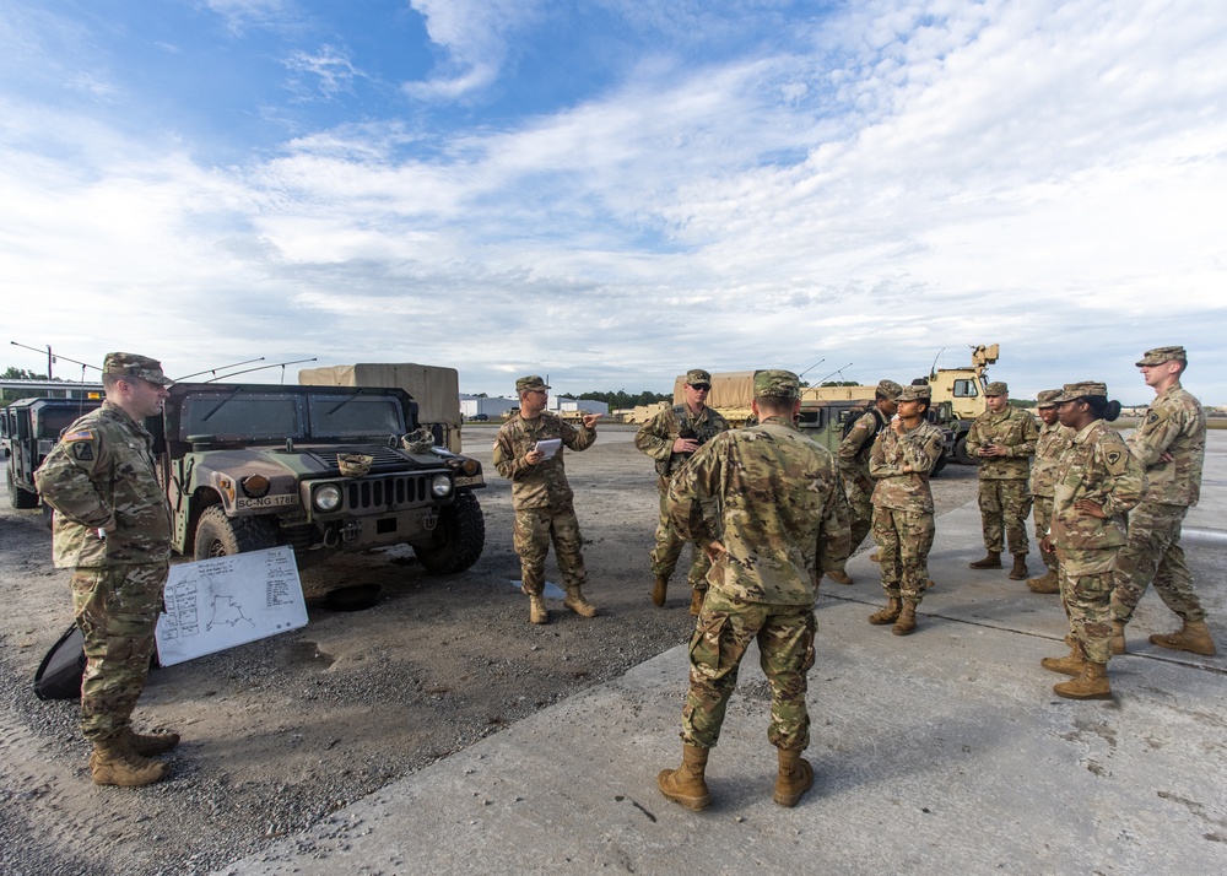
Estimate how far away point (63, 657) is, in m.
3.121
